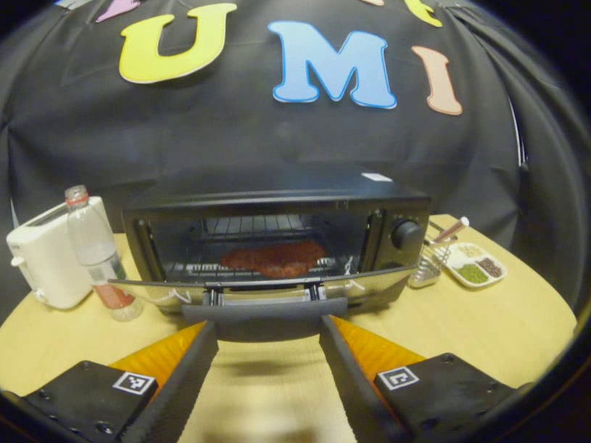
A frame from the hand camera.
i need the depth for pixel (230, 72)
In inches, please.
Answer: 17.6 in.
Which is farther away in this picture, pixel (104, 172) or the oven door at (265, 292)?
Answer: Pixel (104, 172).
Depth of pixel (109, 215) from the viewer in inches?
Answer: 20.1 in.
Depth check: is pixel (342, 150) in front of pixel (257, 230) from the camera's point of view?
Answer: No.
pixel (149, 73) further than 30 in from cam
Answer: No.
Range to pixel (93, 144) in inches?
Answer: 16.2 in.
